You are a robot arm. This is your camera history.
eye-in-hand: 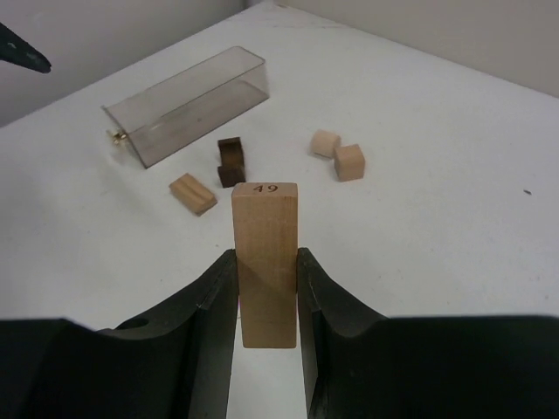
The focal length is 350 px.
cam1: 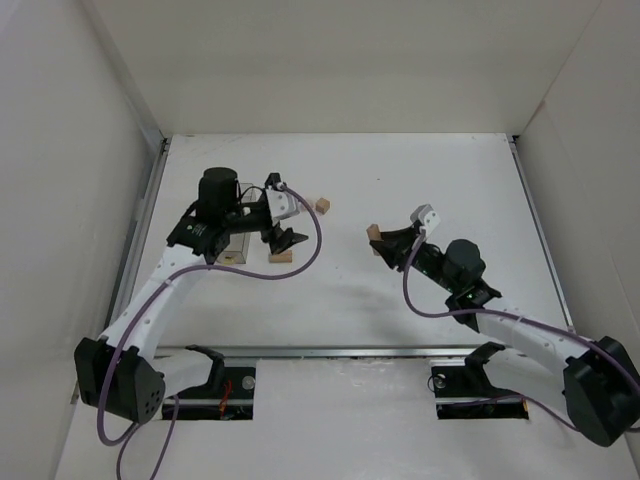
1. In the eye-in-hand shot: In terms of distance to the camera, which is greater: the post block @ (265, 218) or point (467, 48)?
point (467, 48)
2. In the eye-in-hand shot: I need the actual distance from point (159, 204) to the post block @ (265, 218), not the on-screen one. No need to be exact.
33cm
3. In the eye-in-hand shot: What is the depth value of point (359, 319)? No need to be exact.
7cm
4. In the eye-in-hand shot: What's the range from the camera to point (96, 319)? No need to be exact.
34cm
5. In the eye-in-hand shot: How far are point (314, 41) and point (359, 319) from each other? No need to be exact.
66cm
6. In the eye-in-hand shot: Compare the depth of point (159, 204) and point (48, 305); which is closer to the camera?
point (48, 305)
